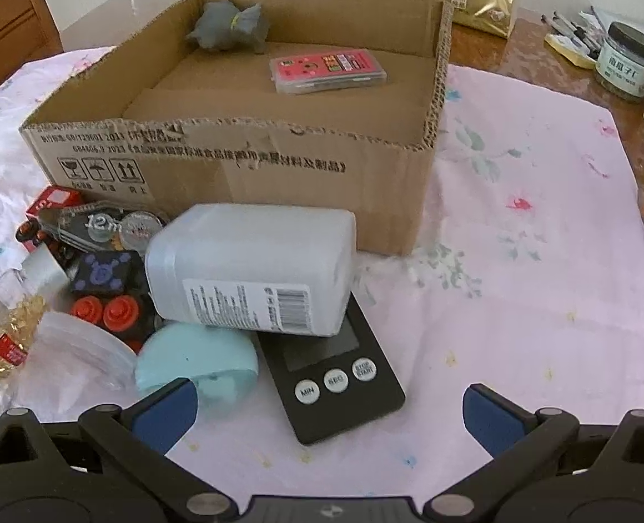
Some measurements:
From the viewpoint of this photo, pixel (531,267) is 0.221 metres away.
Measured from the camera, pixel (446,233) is 0.236 metres away.
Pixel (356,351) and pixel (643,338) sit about 0.177 metres from each other.
